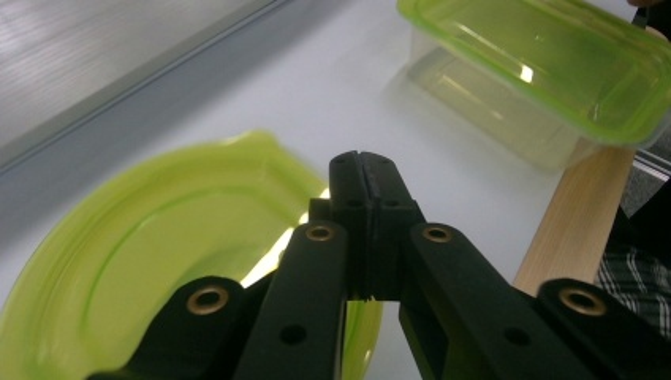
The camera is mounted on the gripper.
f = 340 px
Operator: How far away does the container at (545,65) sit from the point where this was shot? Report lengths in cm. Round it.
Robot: 24 centimeters
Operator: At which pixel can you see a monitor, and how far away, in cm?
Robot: monitor not visible
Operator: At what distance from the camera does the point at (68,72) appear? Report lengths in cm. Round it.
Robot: 21 centimeters
